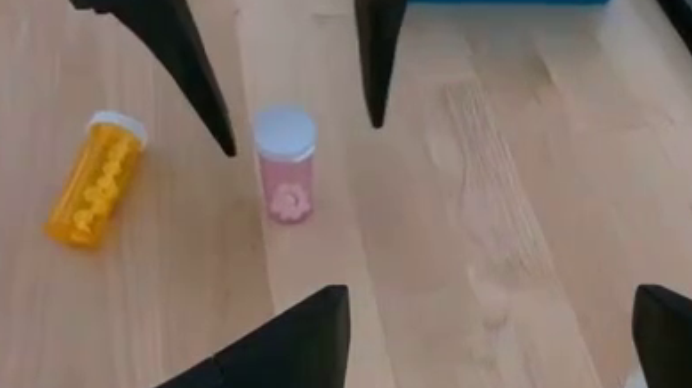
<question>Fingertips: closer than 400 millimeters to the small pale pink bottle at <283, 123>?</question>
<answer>Yes</answer>
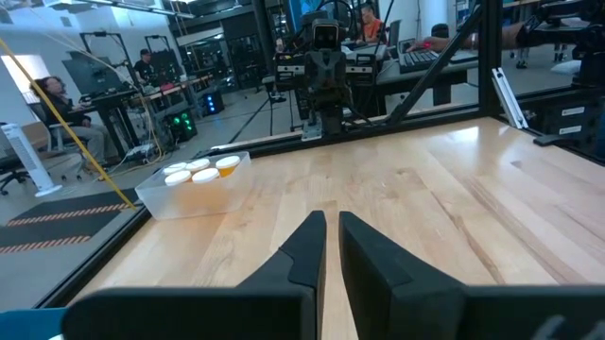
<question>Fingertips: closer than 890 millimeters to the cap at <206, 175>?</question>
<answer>Yes</answer>
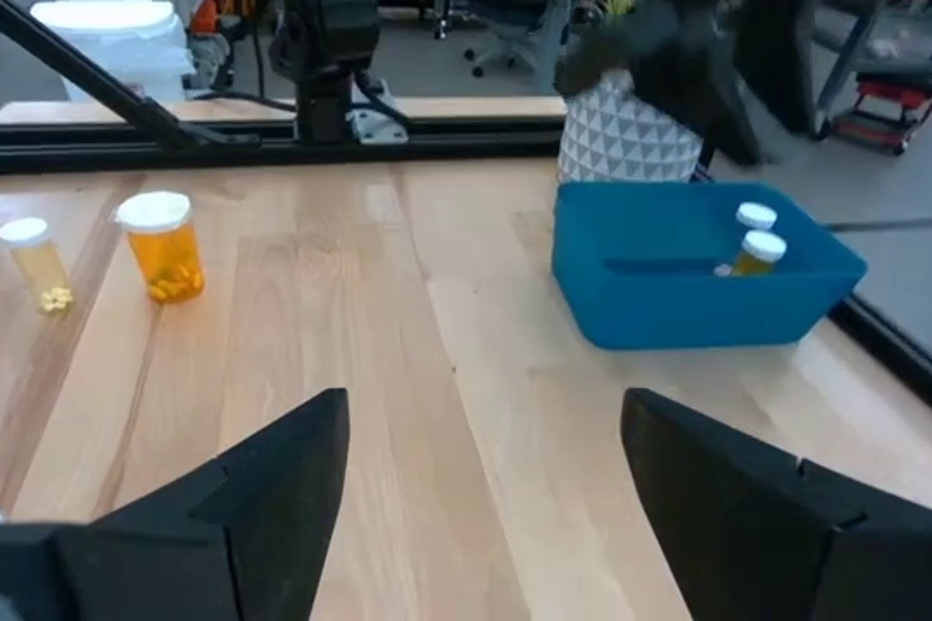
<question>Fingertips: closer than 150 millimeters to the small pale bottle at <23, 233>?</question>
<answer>No</answer>
